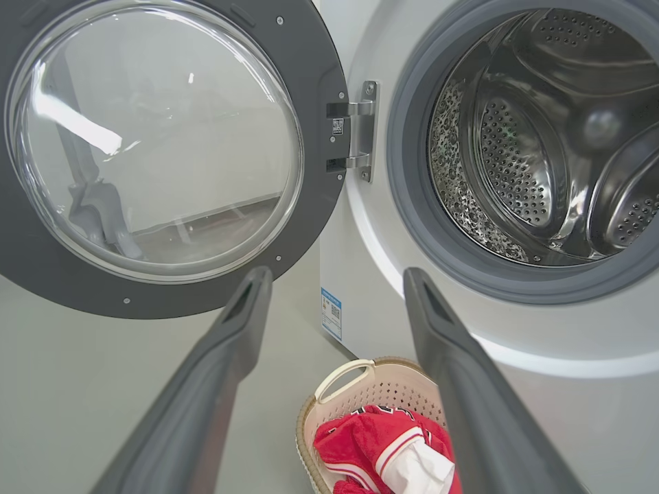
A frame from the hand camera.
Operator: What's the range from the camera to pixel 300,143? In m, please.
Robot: It's roughly 0.416 m from the lens.
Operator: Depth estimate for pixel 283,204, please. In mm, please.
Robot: Maybe 407 mm.
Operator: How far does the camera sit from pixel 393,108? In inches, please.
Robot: The depth is 17.3 in.
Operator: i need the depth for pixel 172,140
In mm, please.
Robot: 353 mm.
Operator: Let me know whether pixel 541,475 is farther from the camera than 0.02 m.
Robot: yes
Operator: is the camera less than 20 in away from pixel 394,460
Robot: yes
